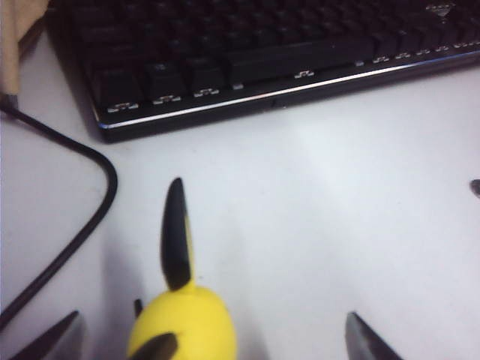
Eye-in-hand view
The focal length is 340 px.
Which way is the keyboard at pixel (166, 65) from the fingertips, left or right, and how far?
A: 3.4 cm to the left B: 3.4 cm to the right
A
Along the approach axis only, how far from the fingertips to the keyboard?
A: 12.2 cm B: 6.6 cm C: 41.5 cm D: 22.5 cm
A
Point the gripper at the keyboard: going by the camera picture, up or down?
A: down B: up
B
